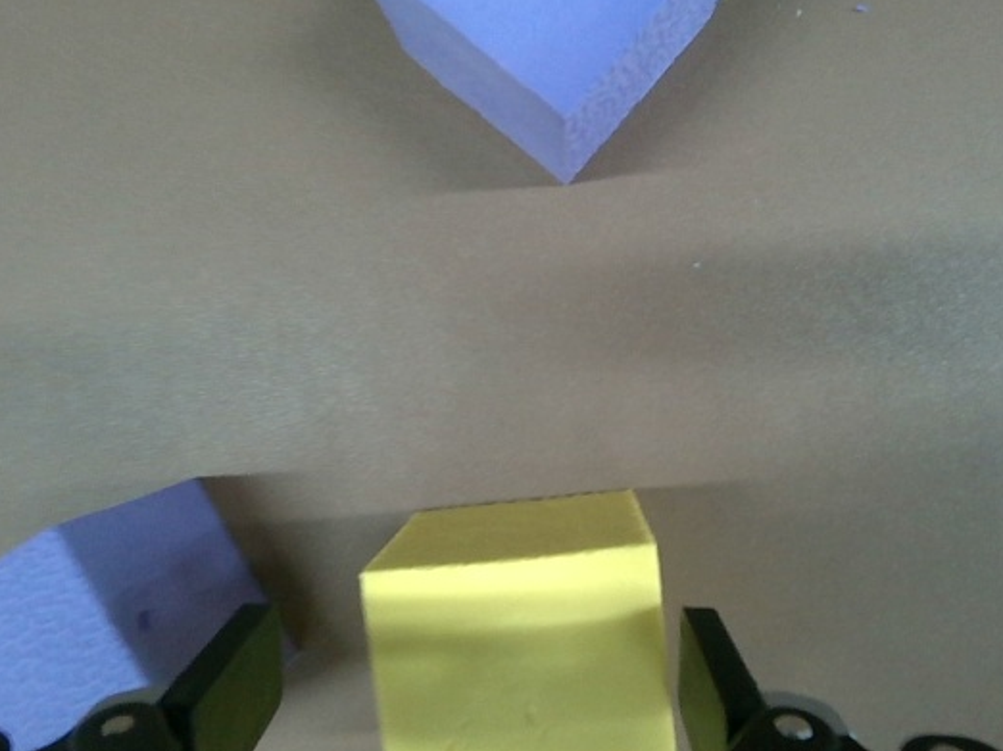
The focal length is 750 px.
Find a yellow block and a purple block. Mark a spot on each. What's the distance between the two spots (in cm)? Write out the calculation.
Yellow block: at (515, 623), depth ≈ 14.7 cm
Purple block: at (546, 10), depth ≈ 14.5 cm
Gap in the image plane ≈ 12.1 cm
Depth gap = 14.7 - 14.5 = 0.2 cm
Distance = √(gap in the image plane² + depth gap²) = √(12.1² + 0.2²) = 12.1 cm
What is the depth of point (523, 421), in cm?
20.9
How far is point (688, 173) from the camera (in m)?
0.204
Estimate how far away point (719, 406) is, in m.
0.206
